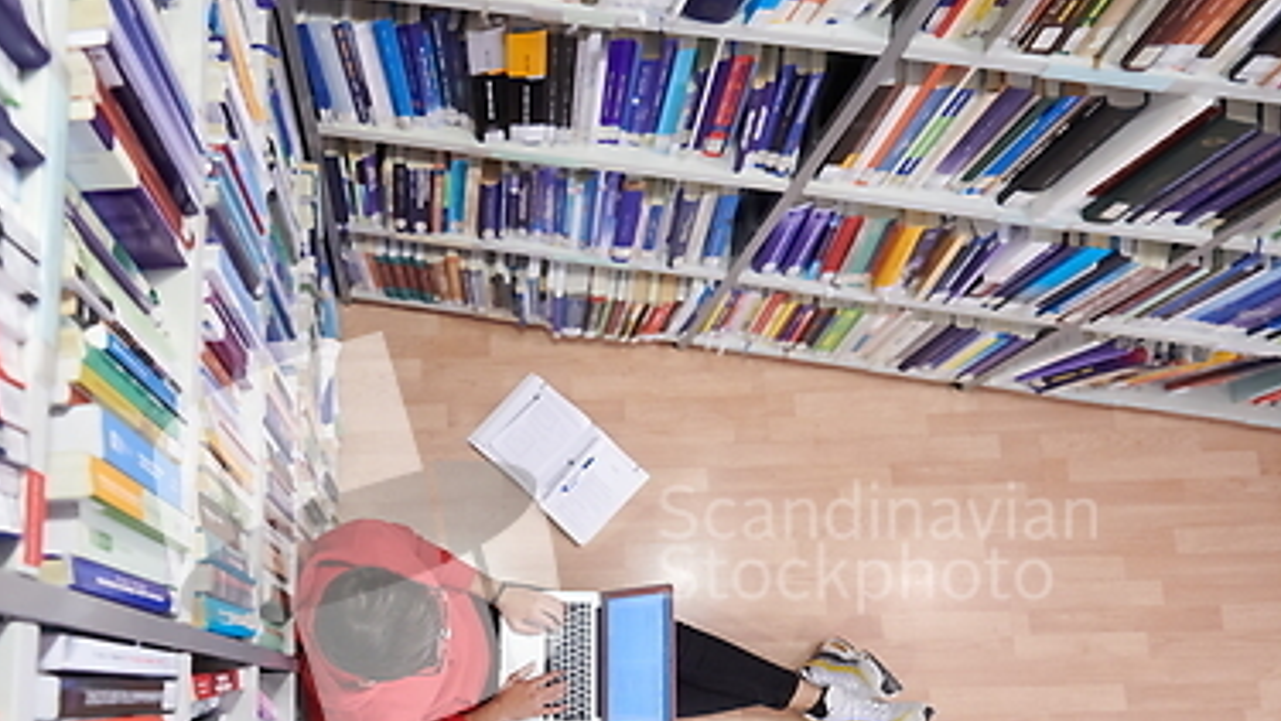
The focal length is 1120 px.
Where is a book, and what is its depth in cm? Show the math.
Location: (558, 459)
Opposite edges: (500, 404), (616, 510)
Apparent size = sqrt((616 - 500)^2 + (510 - 404)^2) = 157 px
True size: about 41.2 cm
Depth = focal length * true size / apparent size = 1120 * 41.2 / 157 = 293.9 cm
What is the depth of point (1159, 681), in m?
2.90
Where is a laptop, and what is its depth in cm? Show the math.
Location: (606, 661)
Opposite edges: (503, 668), (674, 657)
Apparent size = sqrt((674 - 503)^2 + (668 - 657)^2) = 171 px
True size: about 37.5 cm
Depth = focal length * true size / apparent size = 1120 * 37.5 / 171 = 245.6 cm
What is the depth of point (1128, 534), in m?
2.94
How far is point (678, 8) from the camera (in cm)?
169.6
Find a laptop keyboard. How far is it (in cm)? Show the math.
Location: (575, 661)
Opposite edges: (575, 603), (575, 719)
Apparent size = 719 - 603 = 116 px
True size: about 25.2 cm
Depth = focal length * true size / apparent size = 1120 * 25.2 / 116 = 243.3 cm
